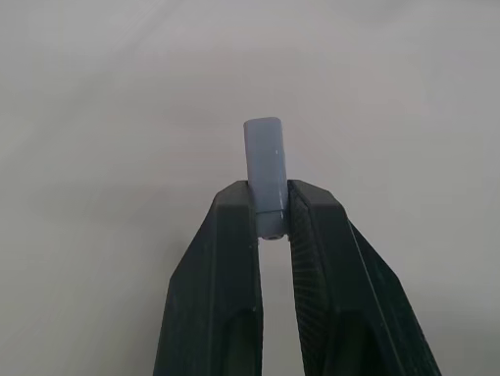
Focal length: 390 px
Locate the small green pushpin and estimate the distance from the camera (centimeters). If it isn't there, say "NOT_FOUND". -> NOT_FOUND
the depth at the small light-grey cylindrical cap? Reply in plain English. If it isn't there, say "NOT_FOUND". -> That's 9.4 centimeters.
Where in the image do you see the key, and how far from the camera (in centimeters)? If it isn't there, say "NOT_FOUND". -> NOT_FOUND
